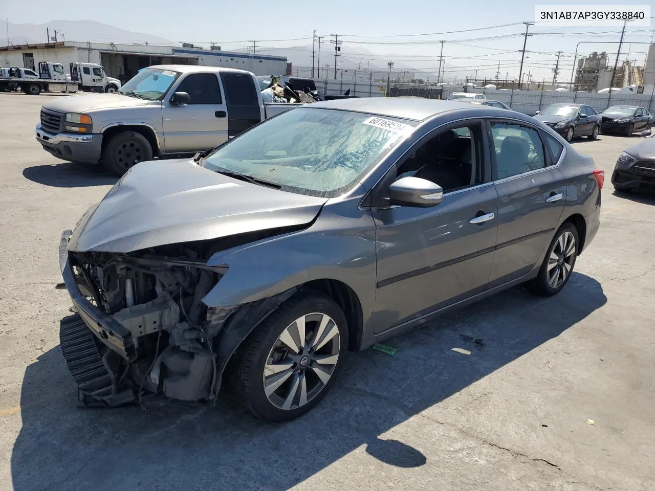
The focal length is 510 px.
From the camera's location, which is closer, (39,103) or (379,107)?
(379,107)

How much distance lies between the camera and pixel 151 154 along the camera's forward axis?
873 cm

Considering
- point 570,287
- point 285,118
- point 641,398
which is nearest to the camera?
point 641,398

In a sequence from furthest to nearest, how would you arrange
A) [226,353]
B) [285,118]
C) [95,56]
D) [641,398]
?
1. [95,56]
2. [285,118]
3. [641,398]
4. [226,353]

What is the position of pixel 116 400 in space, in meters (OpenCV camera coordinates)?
(-1.12, 0.82, 2.70)

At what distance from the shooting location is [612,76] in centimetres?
5038

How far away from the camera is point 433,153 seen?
148 inches

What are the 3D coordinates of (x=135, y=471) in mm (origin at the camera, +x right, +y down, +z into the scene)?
(-945, 1114, 2518)

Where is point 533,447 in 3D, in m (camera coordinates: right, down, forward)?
(1.17, 1.15, 2.90)

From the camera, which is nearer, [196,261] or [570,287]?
[196,261]

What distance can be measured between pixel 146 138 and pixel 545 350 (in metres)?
7.28

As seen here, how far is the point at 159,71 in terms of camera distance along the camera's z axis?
9391 mm

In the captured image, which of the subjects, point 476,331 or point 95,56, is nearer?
point 476,331

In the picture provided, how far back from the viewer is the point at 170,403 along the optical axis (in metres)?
3.05

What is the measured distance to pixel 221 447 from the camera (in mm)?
2729

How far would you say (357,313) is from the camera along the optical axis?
312 cm

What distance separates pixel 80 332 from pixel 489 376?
2.71 m

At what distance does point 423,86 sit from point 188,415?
47.9 metres

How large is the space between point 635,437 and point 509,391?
0.74 meters

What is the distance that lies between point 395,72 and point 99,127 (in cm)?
5628

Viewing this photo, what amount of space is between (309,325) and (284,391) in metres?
0.40

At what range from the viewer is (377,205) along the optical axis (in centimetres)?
307

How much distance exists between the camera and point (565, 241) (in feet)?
15.7
